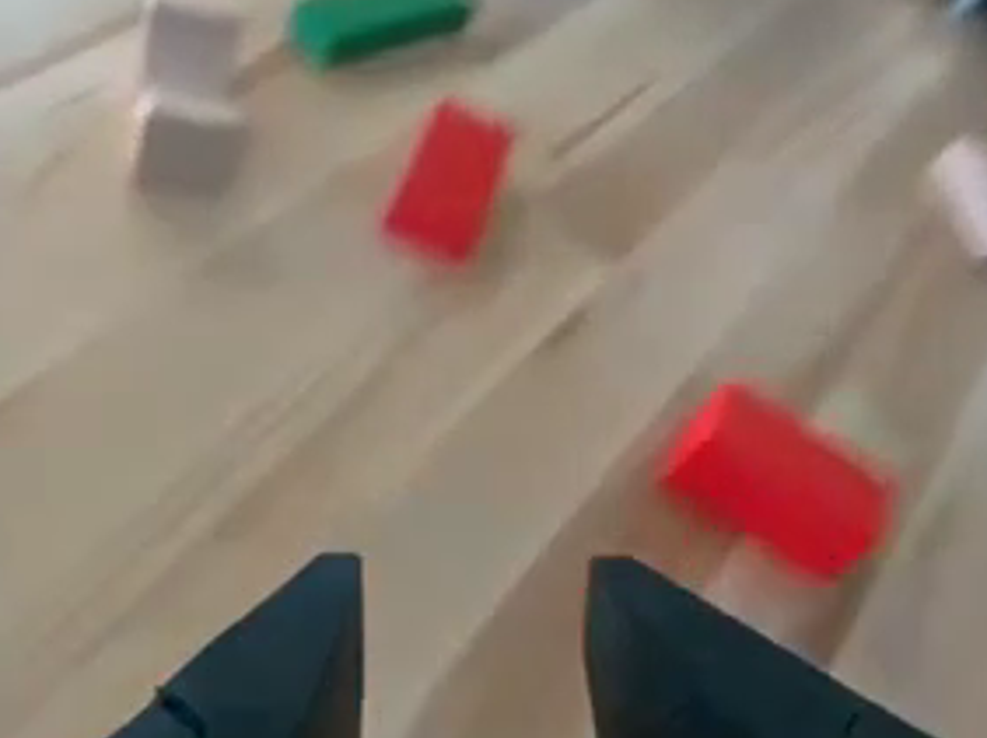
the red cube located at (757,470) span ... 6.4 cm
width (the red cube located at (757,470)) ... 3.8 cm
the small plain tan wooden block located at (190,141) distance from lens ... 34.8 cm
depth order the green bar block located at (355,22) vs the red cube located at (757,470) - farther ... The green bar block
